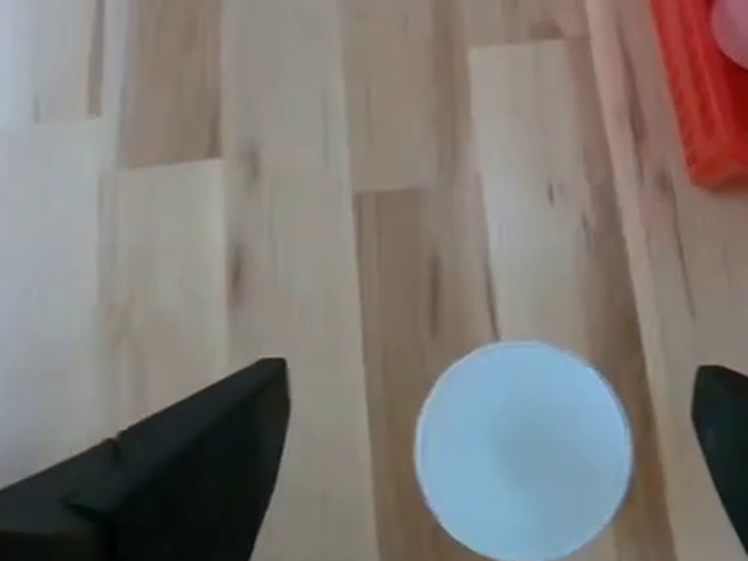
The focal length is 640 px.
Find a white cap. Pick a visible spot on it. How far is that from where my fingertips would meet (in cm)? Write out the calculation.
Where the fingertips would meet: at (502, 398), depth ≈ 11.0 cm
White cap: at (524, 454), depth ≈ 13.0 cm
Forward = object depth - fingertip depth = 13.0 - 11.0 = 2.0 cm
Right of the fingertips ≈ 0.6 cm
Down from the fingertips ≈ 1.5 cm
Total distance = sqrt(forward^2 + right^2 + down^2) = sqrt(2.0^2 + 0.6^2 + 1.5^2) = 2.6 cm
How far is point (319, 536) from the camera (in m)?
0.190
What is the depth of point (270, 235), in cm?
21.2
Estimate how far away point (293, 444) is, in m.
0.196
